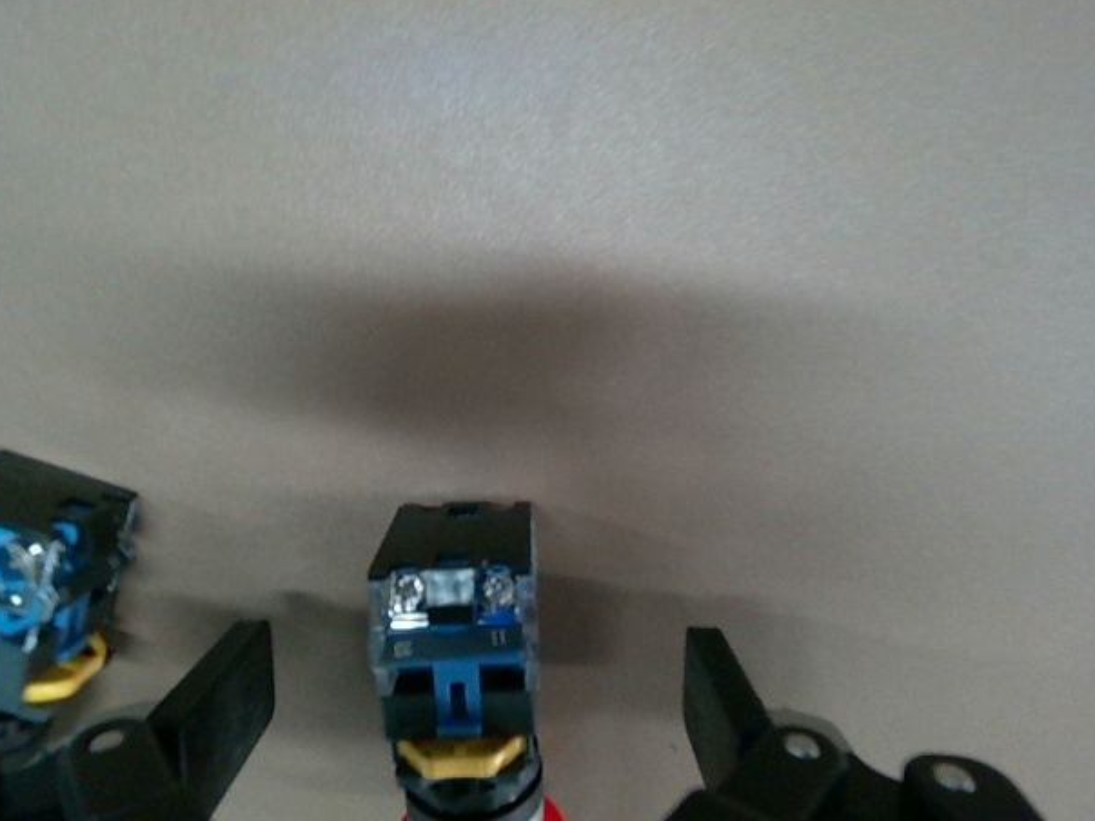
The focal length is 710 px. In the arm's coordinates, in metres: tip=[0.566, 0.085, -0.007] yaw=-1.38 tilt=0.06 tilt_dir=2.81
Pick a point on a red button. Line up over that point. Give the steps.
Red button: pixel (456, 625)
Spot straight below the gripper: (484, 643)
Offset right in the picture: about -0.002 m
Offset up in the picture: about 0.023 m
Picture right, in the arm's axes = (cos(yaw), sin(yaw)) = (cos(-1.38), sin(-1.38)) = (0.190, -0.982)
Picture up, in the arm's axes = (-sin(yaw), cos(yaw)) = (0.982, 0.190)
Move = offset right * picture right + offset up * picture up = -0.002 * (0.190, -0.982) + 0.023 * (0.982, 0.190) = (0.022, 0.006) m
New position = tip + move = (0.566, 0.085) + (0.022, 0.006) = (0.588, 0.091) m
Length of the move = sqrt(0.022^2 + 0.006^2) = 0.023 m
Lined up before the move (within 0.02 m)? 0.023 >= 0.02, so no
